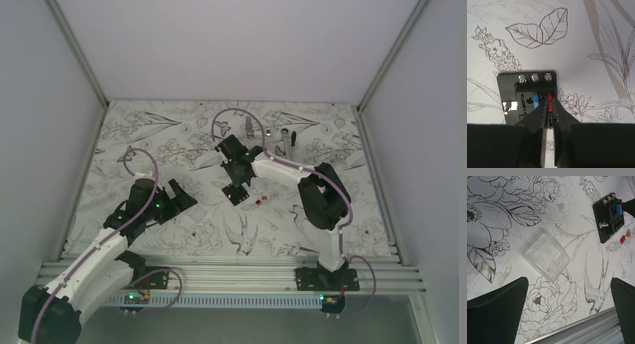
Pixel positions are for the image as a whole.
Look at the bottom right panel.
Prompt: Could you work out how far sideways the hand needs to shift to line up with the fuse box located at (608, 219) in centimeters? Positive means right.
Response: 8.1

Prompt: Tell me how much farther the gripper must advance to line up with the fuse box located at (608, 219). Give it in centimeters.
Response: 16.1

